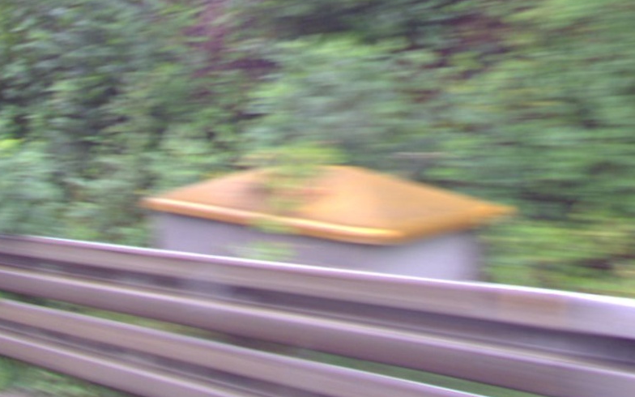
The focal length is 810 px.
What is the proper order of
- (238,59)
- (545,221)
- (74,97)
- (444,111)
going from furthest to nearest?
(74,97)
(238,59)
(444,111)
(545,221)

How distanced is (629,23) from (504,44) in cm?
93

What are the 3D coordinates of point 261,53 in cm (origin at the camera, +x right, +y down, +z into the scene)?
(-49, -121, 691)

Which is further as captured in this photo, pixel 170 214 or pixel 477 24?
pixel 477 24

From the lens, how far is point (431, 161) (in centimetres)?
535

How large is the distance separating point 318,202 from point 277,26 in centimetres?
388

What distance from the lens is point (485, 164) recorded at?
18.3ft

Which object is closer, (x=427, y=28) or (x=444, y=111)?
(x=444, y=111)

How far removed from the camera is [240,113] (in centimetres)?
700

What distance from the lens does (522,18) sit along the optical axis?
6.37 meters

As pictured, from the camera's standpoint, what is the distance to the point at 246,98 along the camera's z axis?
7.04 meters

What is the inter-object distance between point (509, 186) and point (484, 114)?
0.76m

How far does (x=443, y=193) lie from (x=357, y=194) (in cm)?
80

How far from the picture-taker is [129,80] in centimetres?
718

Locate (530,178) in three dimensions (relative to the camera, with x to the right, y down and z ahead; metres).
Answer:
(1.29, -0.12, 4.98)

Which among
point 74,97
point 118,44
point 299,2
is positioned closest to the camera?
point 299,2

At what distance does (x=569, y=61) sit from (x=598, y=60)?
1.01 feet

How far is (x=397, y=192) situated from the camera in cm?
392

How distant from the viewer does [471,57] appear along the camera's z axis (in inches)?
259

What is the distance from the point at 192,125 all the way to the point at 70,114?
1.23 metres

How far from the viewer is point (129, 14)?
7174 millimetres

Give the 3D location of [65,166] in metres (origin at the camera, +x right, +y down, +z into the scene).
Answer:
(-2.34, -0.28, 7.40)

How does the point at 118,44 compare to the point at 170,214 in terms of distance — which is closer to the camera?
the point at 170,214
